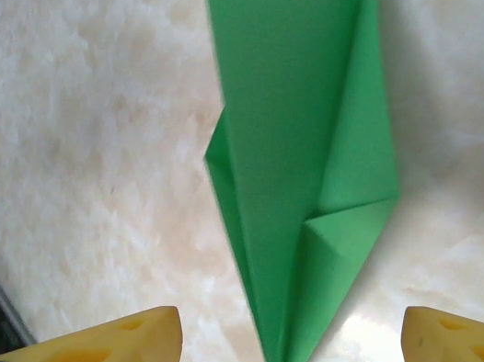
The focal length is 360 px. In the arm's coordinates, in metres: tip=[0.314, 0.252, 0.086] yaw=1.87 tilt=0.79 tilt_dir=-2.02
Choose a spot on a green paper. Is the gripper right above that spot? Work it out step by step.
Green paper: at (301, 152)
Going straight down, the gripper lands at: (396, 278)
Error right in the picture ≈ -0.032 m
Error up in the picture ≈ 0.054 m
Picture right, in the arm's axes = (cos(yaw), sin(yaw)) = (cos(1.87), sin(1.87)) = (-0.295, 0.956)
Picture up, in the arm's axes = (-sin(yaw), cos(yaw)) = (-0.956, -0.295)
Move = error right * picture right + error up * picture up = -0.032 * (-0.295, 0.956) + 0.054 * (-0.956, -0.295) = (-0.042, -0.047) m
Target = tip + move = (0.314, 0.252) + (-0.042, -0.047) = (0.272, 0.205) m
Length of the move = sqrt((-0.042)^2 + (-0.047)^2) = 0.063 m
Lined up (within 0.02 m)? 0.063 >= 0.02, so no
